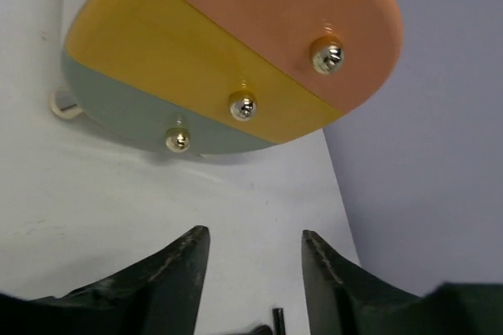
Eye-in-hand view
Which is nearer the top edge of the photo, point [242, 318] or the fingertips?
The fingertips are nearer the top of the photo than point [242, 318].

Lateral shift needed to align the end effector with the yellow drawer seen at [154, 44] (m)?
For the yellow drawer seen at [154, 44]: 0.059 m left.

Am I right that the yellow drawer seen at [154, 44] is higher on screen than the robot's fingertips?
Yes.

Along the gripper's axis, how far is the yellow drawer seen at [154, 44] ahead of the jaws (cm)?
Still 10.5 cm.

